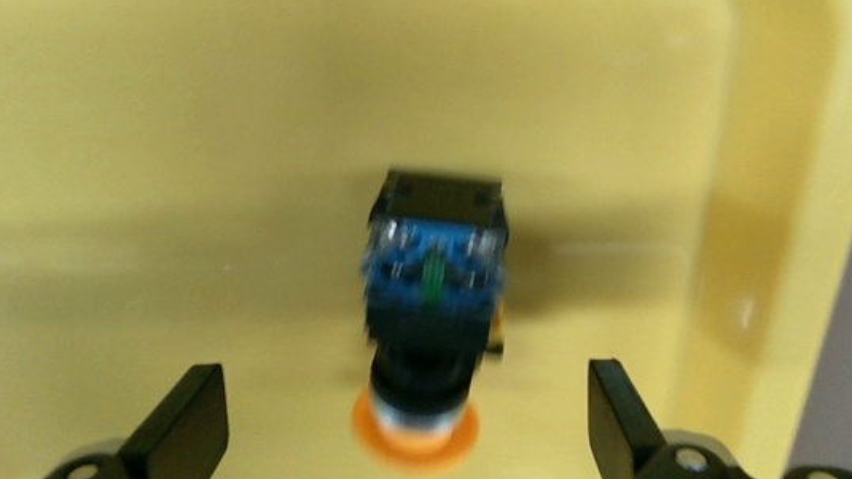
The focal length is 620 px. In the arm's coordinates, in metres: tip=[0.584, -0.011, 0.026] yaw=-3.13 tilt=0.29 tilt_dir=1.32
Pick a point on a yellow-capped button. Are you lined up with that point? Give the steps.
Yellow-capped button: at (432, 292)
Spot straight below the gripper: (408, 370)
Error right in the image ≈ 0.006 m
Error up in the image ≈ 0.026 m
Image right, in the arm's axes = (cos(yaw), sin(yaw)) = (cos(-3.13), sin(-3.13)) = (-1.000, -0.012)
Image up, in the arm's axes = (-sin(yaw), cos(yaw)) = (0.012, -1.000)
Move = error right · image right + error up · image up = 0.006 · (-1.000, -0.012) + 0.026 · (0.012, -1.000) = (-0.006, -0.026) m
Target = tip + move = (0.584, -0.011) + (-0.006, -0.026) = (0.578, -0.037) m
Distance to move = √((-0.006)² + (-0.026)²) = 0.027 m
Lined up (within 0.02 m)? 0.027 ≥ 0.02, so no
